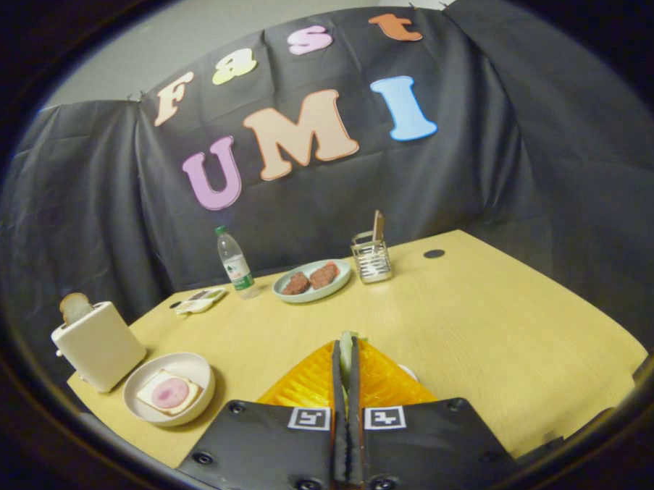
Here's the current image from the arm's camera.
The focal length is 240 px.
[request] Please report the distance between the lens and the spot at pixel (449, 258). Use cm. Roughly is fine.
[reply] It's about 54 cm away.
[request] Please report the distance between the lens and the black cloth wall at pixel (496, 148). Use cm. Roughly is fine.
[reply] It's about 61 cm away.
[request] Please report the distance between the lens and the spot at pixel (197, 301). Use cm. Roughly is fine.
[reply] It's about 67 cm away.
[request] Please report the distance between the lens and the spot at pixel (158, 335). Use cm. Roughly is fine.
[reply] It's about 50 cm away.
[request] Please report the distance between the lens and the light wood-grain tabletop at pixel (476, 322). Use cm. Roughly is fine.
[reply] It's about 28 cm away.
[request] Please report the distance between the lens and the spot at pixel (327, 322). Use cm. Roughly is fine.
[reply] It's about 42 cm away.
